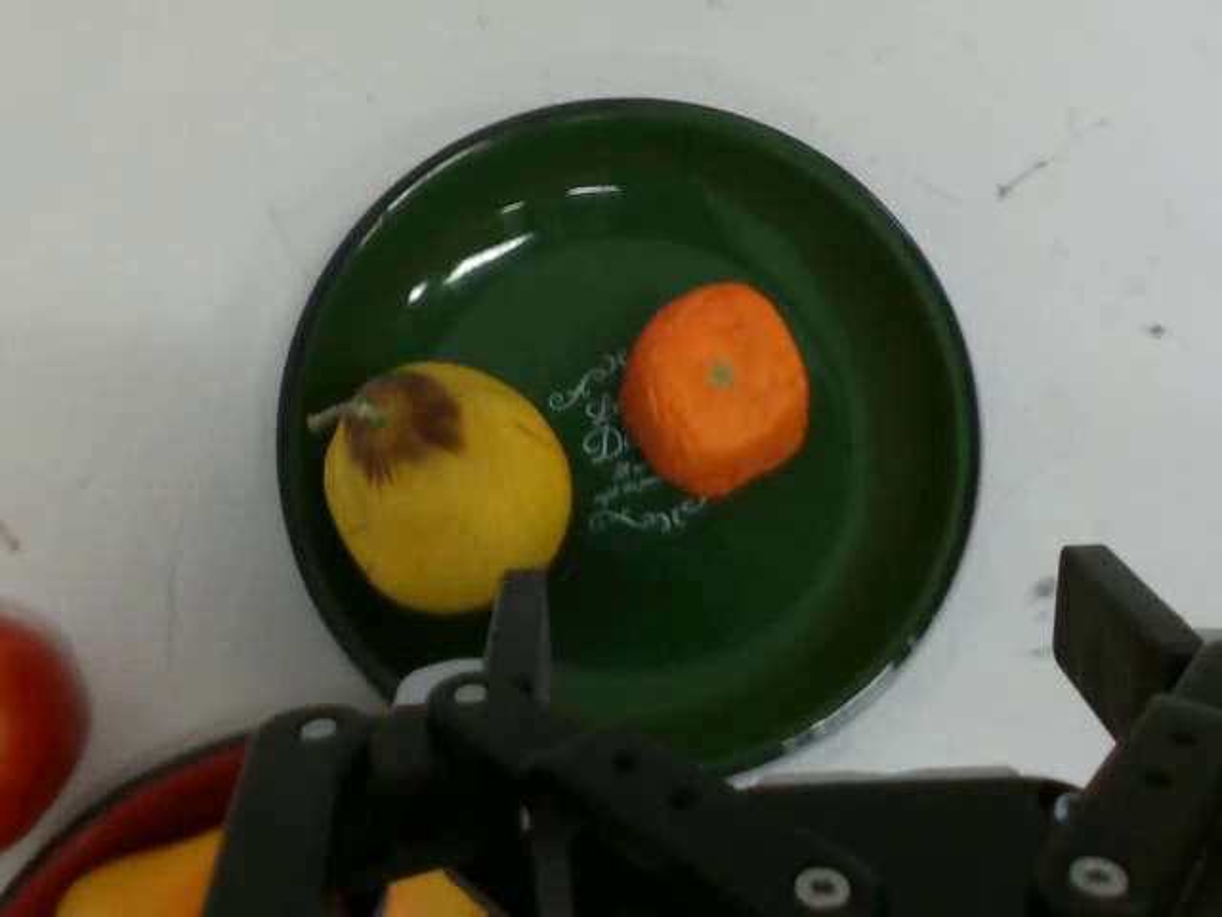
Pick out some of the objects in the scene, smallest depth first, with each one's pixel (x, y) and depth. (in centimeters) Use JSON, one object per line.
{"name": "yellow fruit", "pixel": [442, 480], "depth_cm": 31.6}
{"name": "red bowl", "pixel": [189, 793], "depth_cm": 34.0}
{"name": "red tomato", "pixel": [44, 719], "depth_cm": 34.2}
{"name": "yellow orange fruit", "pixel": [715, 394], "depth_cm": 35.5}
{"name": "green plate", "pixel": [531, 249], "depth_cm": 41.3}

